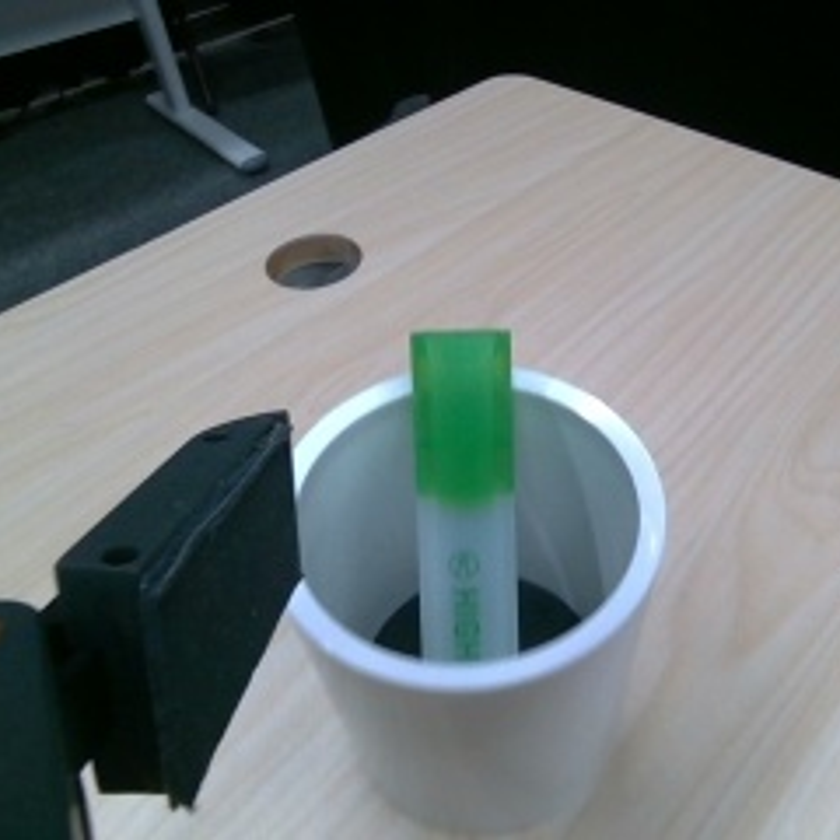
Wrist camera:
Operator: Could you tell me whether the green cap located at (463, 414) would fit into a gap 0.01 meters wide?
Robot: No.
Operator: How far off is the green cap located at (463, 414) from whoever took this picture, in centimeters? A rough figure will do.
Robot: Maybe 18 centimeters.
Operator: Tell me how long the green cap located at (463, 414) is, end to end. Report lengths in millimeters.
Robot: It's about 41 millimeters long.
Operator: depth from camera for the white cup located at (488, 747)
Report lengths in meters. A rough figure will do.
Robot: Maybe 0.16 meters.
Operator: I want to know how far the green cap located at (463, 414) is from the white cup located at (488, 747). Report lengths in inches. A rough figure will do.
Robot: My estimate is 3 inches.
